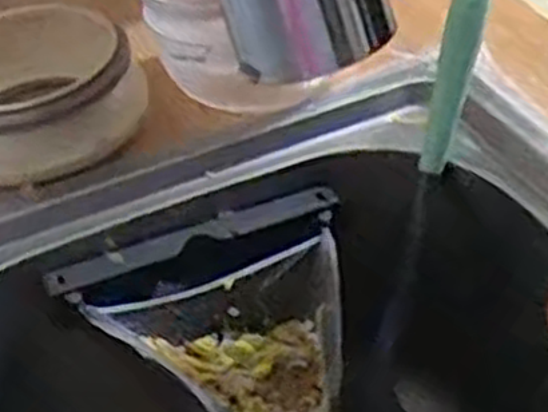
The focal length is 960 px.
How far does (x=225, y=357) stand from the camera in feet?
1.663

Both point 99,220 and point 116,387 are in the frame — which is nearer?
point 99,220

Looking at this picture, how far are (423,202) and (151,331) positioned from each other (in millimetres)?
161

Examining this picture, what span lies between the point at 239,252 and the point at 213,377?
0.071m

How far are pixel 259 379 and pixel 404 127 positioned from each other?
0.162m

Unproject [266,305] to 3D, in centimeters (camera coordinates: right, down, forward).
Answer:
(-0.4, 5.5, 52.2)

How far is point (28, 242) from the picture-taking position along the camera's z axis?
49.7cm

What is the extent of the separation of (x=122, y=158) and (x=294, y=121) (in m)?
0.099

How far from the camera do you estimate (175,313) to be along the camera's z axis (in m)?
0.499

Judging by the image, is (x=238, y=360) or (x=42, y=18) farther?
(x=42, y=18)

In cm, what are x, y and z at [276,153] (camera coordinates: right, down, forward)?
(0.1, -2.9, 53.8)

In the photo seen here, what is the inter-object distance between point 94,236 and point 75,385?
9.7 centimetres

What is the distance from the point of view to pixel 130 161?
537mm

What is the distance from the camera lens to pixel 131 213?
20.25 inches

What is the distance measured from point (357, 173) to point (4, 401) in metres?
0.230

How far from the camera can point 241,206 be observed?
0.526m

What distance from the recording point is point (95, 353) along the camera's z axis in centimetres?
54.5

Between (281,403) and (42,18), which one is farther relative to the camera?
(42,18)

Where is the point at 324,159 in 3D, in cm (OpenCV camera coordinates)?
(2.8, -2.5, 53.9)

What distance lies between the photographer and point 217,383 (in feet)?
1.585

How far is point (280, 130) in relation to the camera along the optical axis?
0.543 meters
